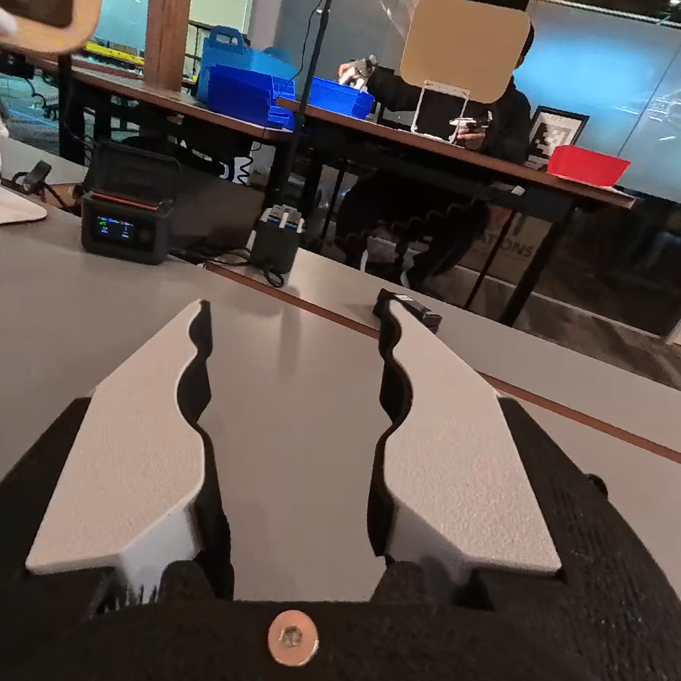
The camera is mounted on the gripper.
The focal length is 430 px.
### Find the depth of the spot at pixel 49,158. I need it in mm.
597

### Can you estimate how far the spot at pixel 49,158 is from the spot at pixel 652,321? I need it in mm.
4131

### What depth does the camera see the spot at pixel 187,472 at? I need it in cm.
7.3

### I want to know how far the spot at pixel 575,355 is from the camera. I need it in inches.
20.1

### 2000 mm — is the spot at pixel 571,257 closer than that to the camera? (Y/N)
N.

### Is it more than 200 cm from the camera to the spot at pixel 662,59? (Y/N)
Y.

